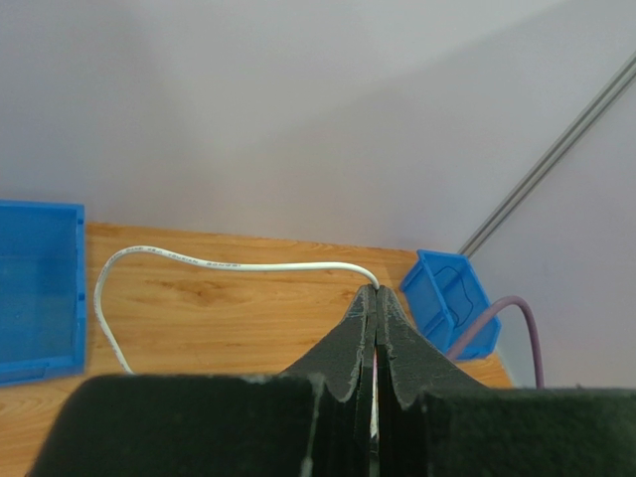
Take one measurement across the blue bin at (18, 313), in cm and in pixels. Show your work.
Physical size ≈ 25.0 cm
Edge pixels: (17, 202), (17, 383)
Size in the image = 383 − 202 = 181 px
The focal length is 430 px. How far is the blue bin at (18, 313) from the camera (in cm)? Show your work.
Depth = focal length × physical size ÷ size in the image = 430 × 25.0 ÷ 181 = 59.4 cm
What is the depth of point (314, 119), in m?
0.754
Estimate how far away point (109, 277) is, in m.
0.716
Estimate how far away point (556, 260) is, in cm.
102.0
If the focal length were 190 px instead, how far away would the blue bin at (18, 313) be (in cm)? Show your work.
Depth = focal length × physical size ÷ size in the image = 190 × 25.0 ÷ 181 = 26.2 cm
